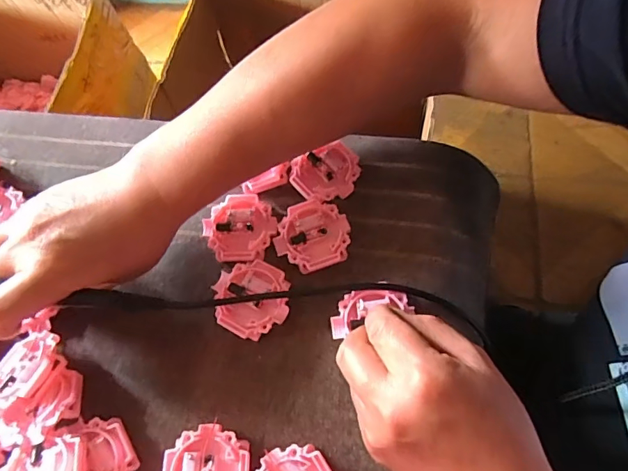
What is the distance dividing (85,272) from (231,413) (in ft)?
0.424

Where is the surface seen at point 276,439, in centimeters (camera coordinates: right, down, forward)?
(-2.4, 13.1, 29.0)

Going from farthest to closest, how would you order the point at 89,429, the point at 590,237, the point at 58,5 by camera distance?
the point at 590,237 > the point at 58,5 > the point at 89,429

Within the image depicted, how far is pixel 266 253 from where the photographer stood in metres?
0.329

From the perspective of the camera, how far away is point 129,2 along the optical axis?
1.394 meters

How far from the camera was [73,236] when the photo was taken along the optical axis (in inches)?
10.55

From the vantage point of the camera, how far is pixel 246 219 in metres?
0.338

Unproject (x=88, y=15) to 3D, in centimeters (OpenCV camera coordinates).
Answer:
(-35.3, -34.5, 70.8)

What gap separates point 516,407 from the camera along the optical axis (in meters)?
0.234

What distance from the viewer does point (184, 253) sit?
0.346 m

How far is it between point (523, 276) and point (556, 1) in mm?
833

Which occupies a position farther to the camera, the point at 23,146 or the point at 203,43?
the point at 203,43

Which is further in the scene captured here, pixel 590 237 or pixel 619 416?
pixel 590 237

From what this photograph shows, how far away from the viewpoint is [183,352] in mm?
317

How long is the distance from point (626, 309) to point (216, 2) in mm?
713

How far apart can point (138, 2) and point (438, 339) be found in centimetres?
149.5

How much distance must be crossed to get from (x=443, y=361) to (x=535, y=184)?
984 mm

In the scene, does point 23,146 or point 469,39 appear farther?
point 23,146

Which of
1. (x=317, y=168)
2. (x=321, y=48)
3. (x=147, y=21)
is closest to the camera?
(x=321, y=48)

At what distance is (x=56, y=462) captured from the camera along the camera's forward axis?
265 millimetres

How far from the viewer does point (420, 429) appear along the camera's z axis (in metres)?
0.222

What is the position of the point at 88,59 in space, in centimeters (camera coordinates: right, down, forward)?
(-35.7, -27.8, 71.4)

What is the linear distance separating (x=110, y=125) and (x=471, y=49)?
1.005 feet
